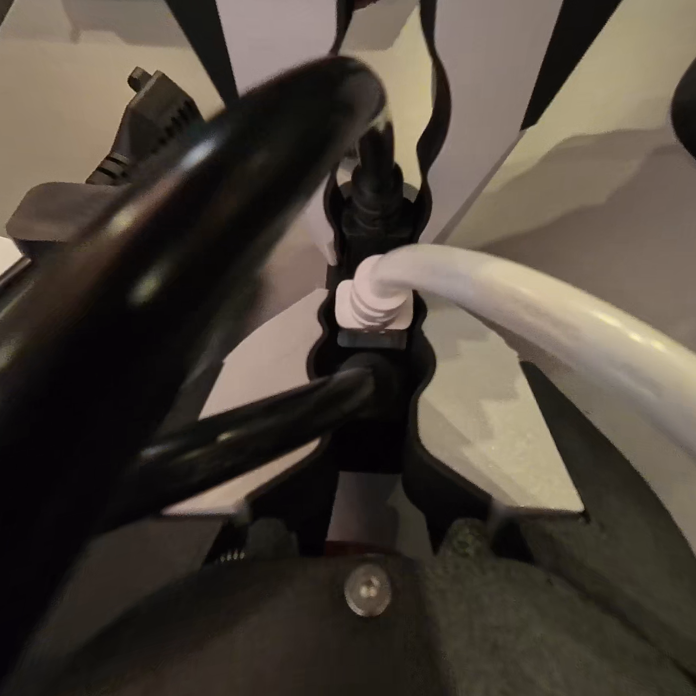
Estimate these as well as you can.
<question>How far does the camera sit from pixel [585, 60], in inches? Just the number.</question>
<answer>8.0</answer>
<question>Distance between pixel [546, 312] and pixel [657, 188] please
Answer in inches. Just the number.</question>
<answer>8.1</answer>
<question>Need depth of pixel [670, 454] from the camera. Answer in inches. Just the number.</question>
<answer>5.9</answer>
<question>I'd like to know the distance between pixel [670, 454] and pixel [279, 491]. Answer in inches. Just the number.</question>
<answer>6.5</answer>
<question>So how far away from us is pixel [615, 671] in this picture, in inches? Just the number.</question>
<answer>1.7</answer>
